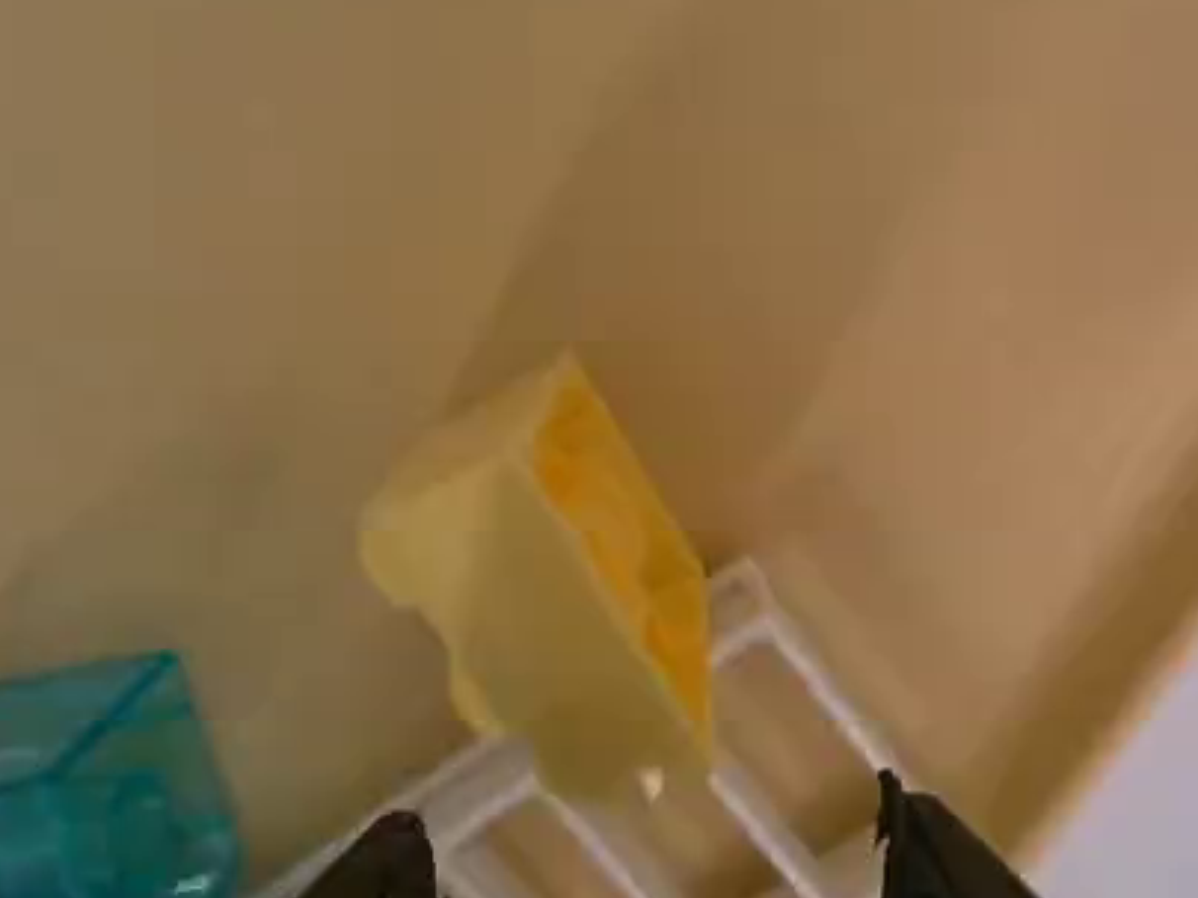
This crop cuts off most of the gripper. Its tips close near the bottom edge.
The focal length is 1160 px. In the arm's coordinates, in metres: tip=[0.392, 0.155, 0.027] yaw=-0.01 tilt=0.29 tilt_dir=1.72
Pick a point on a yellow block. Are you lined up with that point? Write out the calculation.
Yellow block: pixel (544, 570)
Where the gripper would land: (675, 674)
Error right in the image ≈ -0.008 m
Error up in the image ≈ 0.026 m
Image right, in the arm's axes = (cos(yaw), sin(yaw)) = (cos(-0.01), sin(-0.01)) = (1.000, -0.010)
Image up, in the arm's axes = (-sin(yaw), cos(yaw)) = (0.010, 1.000)
Move = error right × image right + error up × image up = -0.008 × (1.000, -0.010) + 0.026 × (0.010, 1.000) = (-0.008, 0.026) m
New position = tip + move = (0.392, 0.155) + (-0.008, 0.026) = (0.384, 0.181) m
Distance to move = √((-0.008)² + 0.026²) = 0.027 m
Lined up (within 0.02 m)? 0.027 ≥ 0.02, so no
